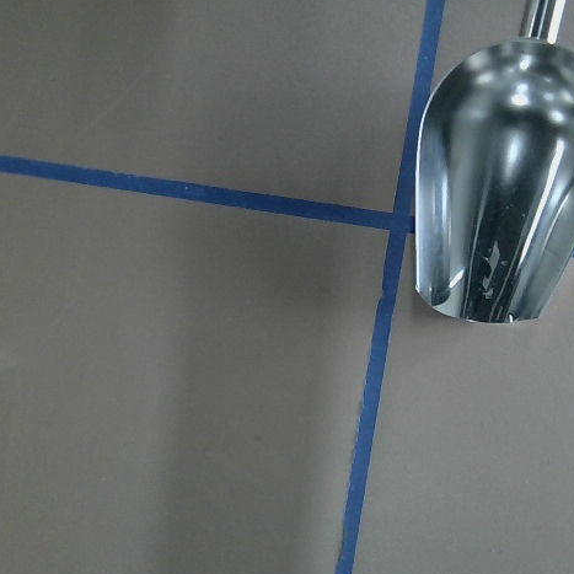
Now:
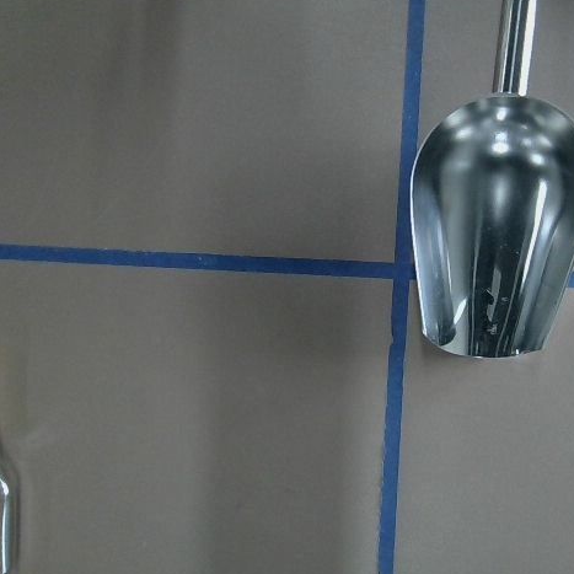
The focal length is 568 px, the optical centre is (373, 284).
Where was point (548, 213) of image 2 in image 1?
[562, 176]
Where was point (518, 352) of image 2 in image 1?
[511, 319]
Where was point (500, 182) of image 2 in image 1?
[515, 138]
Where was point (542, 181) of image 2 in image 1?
[560, 140]
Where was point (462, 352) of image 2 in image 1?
[454, 313]
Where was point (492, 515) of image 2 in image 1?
[465, 482]
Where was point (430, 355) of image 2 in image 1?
[420, 314]
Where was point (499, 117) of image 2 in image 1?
[522, 66]
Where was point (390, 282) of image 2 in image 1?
[386, 233]
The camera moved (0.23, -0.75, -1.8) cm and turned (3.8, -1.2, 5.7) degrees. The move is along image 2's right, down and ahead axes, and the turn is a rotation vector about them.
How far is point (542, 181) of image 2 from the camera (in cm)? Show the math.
In image 1: (560, 140)
Lens distortion: small
With the camera's turn undone = (560, 140) rotated by (-3.8, 1.2, -5.7) degrees = (557, 160)
Shift in y = 160 - 181 = -21 px
Pixels from centre = 160 - 284 = -124 px
Depth = (focal length · move down - pixels from centre · move ahead) / shift = (568 · (-0.75) - (-124) · (-1.8)) / (-21) = (-426 - 223.2) / (-21) = -649.2 / (-21) = 30.9 cm
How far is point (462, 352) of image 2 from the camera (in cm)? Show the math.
In image 1: (454, 313)
Lens distortion: small
With the camera's turn undone = (454, 313) rotated by (-3.8, 1.2, -5.7) degrees = (471, 342)
Shift in y = 342 - 352 = -10 px
Pixels from centre = 342 - 284 = 58 px
Depth = (focal length · move down - pixels from centre · move ahead) / shift = (568 · (-0.75) - 58 · (-1.8)) / (-10) = (-426 - (-104.4)) / (-10) = -321.6 / (-10) = 32.2 cm
